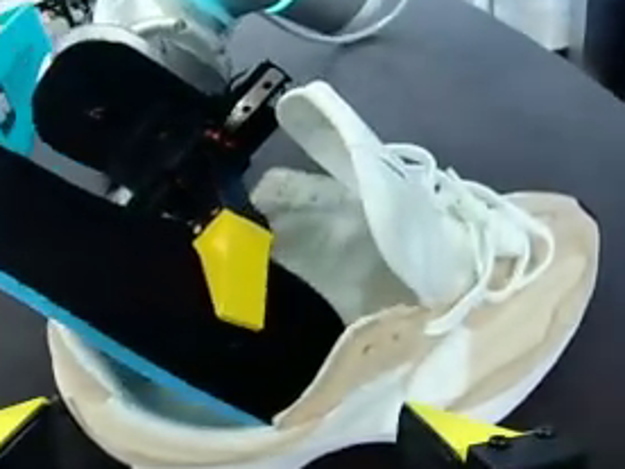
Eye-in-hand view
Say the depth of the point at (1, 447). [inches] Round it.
3 inches
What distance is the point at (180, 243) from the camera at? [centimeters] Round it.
17 centimeters
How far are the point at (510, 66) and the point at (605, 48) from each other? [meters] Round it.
1.74 meters
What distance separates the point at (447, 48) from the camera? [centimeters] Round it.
53 centimeters
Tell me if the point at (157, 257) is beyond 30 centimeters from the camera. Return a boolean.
false
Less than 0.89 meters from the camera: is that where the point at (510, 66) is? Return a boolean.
true
